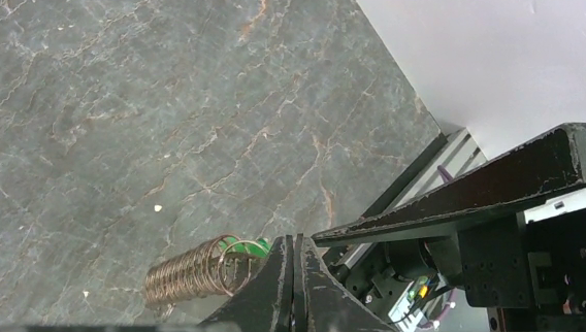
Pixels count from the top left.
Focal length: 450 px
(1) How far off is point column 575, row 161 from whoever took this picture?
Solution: That's 5.4 in.
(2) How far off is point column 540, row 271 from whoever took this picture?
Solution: That's 7.0 in.
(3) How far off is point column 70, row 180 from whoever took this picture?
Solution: That's 15.3 in.
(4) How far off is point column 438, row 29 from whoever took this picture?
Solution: That's 27.7 in.
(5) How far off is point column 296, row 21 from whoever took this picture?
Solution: That's 24.3 in.
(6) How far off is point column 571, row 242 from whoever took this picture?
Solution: That's 6.6 in.
